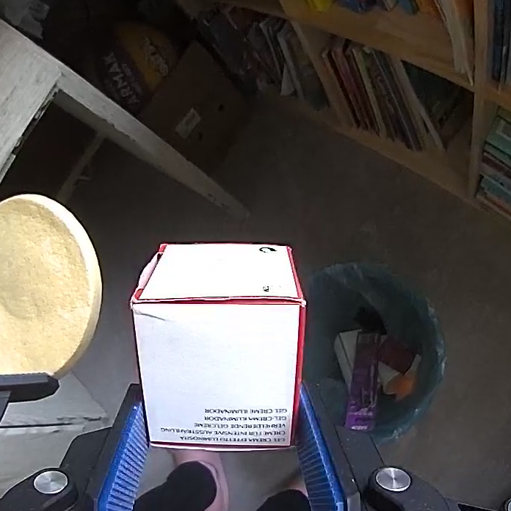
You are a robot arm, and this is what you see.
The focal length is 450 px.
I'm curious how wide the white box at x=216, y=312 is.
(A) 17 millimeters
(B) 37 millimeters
B
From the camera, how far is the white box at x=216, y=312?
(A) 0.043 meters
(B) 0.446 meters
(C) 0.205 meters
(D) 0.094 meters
D
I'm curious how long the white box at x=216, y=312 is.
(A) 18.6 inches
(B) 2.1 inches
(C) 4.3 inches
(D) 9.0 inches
B
